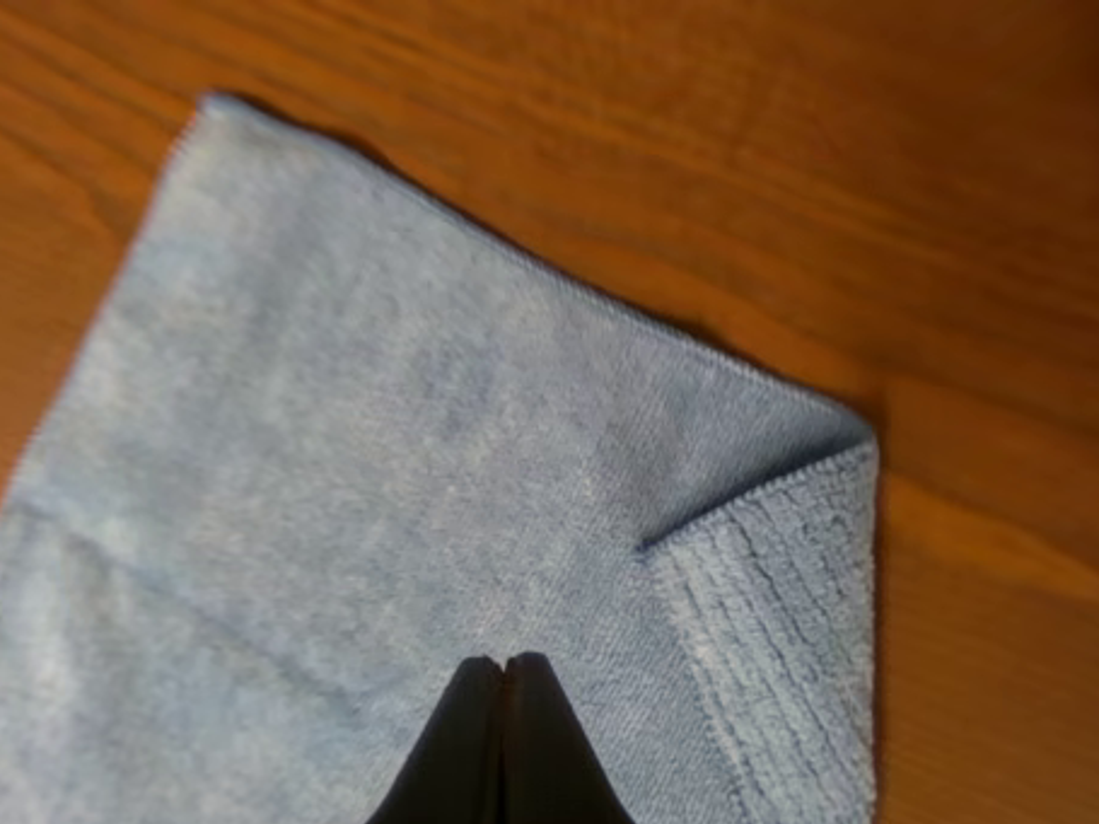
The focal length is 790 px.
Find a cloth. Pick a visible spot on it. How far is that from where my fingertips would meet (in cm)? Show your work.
Where the fingertips would meet: pixel (496, 719), depth ≈ 9.5 cm
Cloth: pixel (390, 467), depth ≈ 23.8 cm
Ahead = object depth − fingertip depth = 23.8 − 9.5 = 14.3 cm
Right of the fingertips ≈ -3.3 cm
Down from the fingertips ≈ -2.4 cm
Distance = √(ahead² + right² + down²) = √(14.3² + (-3.3)² + (-2.4)²) = 14.9 cm
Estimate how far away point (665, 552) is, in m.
0.224
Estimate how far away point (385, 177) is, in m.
0.234
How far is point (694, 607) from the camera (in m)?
0.220
